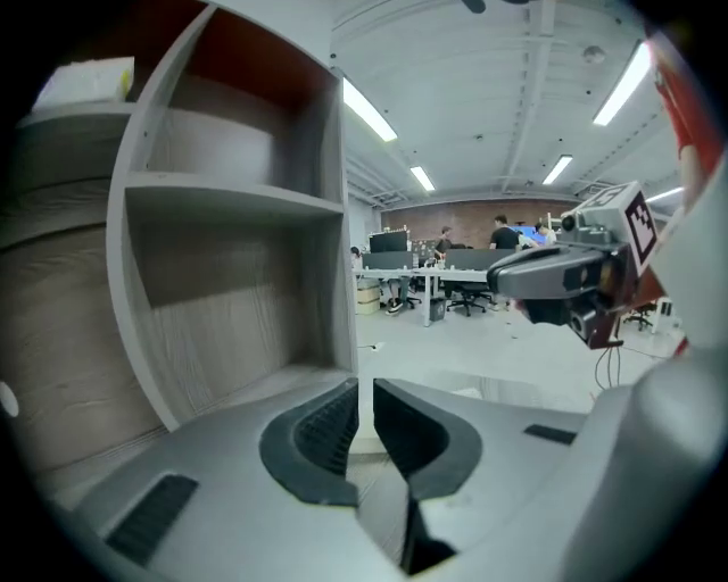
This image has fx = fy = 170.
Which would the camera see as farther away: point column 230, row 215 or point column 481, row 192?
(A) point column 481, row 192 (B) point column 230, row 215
A
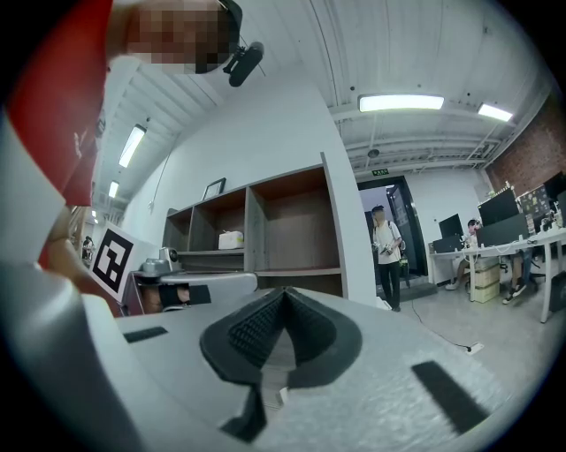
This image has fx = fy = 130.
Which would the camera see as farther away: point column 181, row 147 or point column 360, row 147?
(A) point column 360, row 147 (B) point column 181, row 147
A
